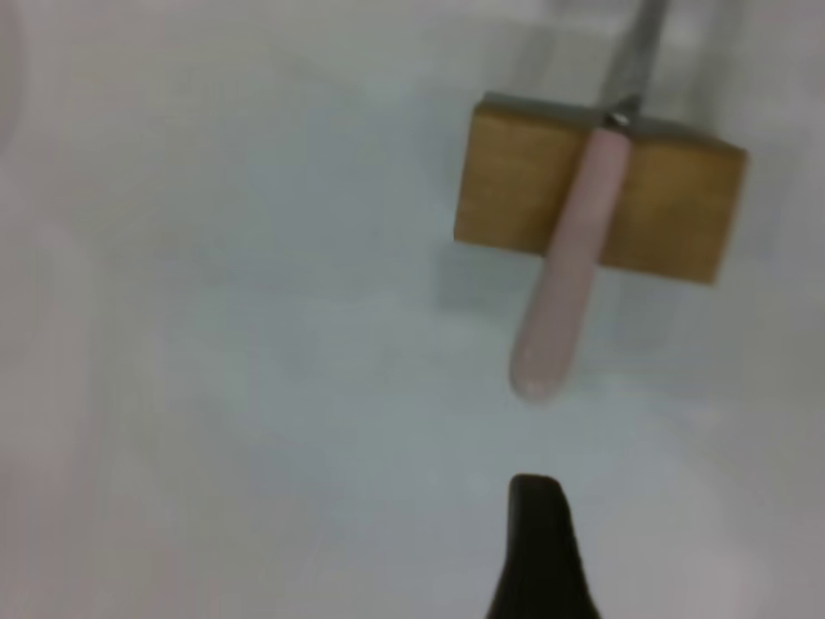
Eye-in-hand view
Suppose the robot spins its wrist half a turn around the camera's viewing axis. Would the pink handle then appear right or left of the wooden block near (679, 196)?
Right.
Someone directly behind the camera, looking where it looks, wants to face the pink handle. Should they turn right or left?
Right.
